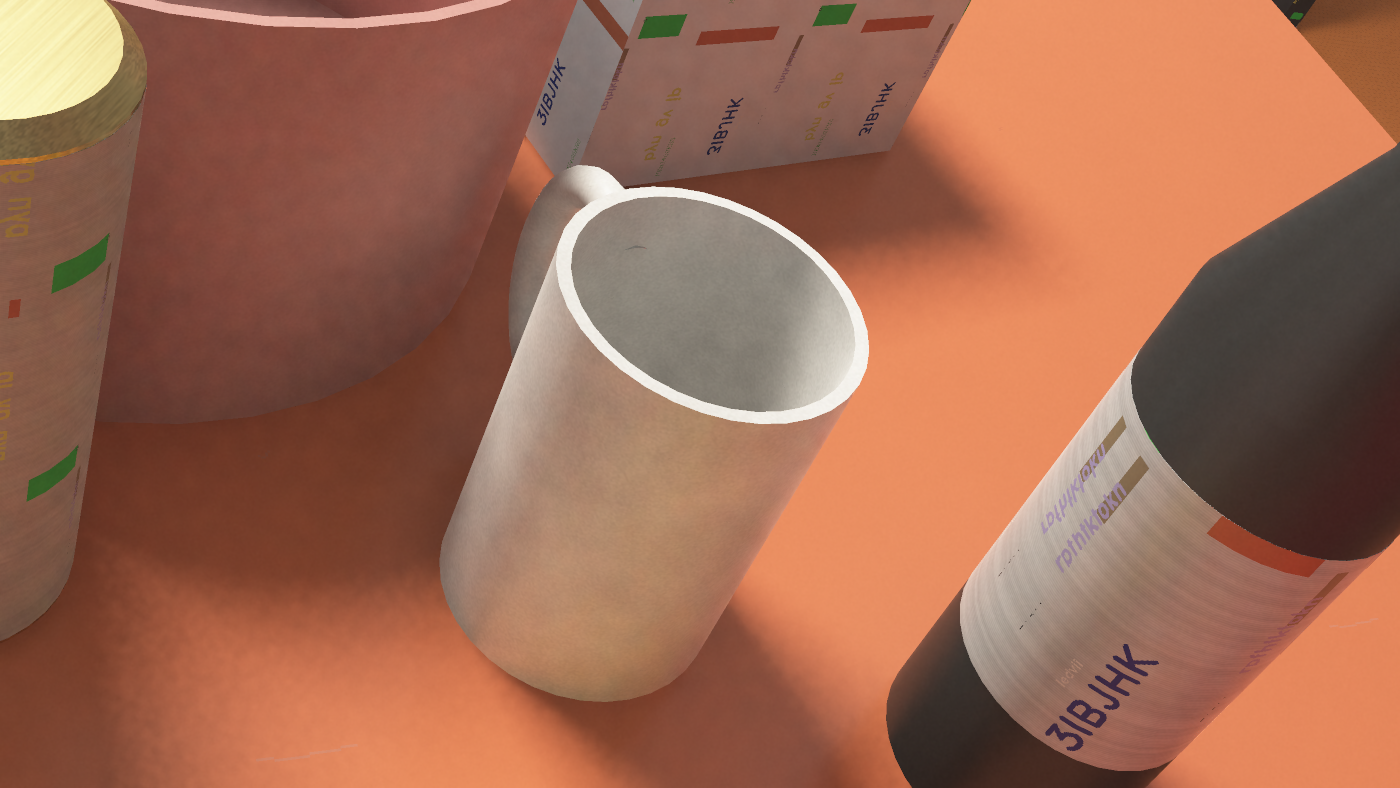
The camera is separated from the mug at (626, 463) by 12.6 inches.
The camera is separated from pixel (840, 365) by 13.5 inches.
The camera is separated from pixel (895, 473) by 18.1 inches.
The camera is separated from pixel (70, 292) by 10.6 inches.
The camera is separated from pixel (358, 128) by 13.4 inches.
